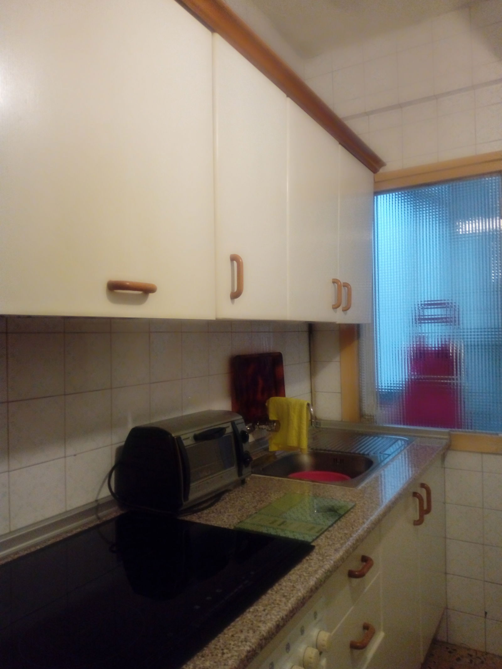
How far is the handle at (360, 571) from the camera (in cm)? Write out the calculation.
Edges: (370, 556), (351, 578)
True size ≈ 6.8 cm
Apparent size = √((370 − 351)² + (578 − 556)²) = 29 px
Focal length ≈ 520 px
Depth = focal length × true size / apparent size = 520 × 6.8 / 29 = 121.9 cm
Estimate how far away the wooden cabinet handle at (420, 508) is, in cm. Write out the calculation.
Edges: (418, 492), (418, 525)
True size ≈ 11.3 cm
Apparent size = 525 − 492 = 33 px
Depth = focal length × true size / apparent size = 520 × 11.3 / 33 = 178.1 cm
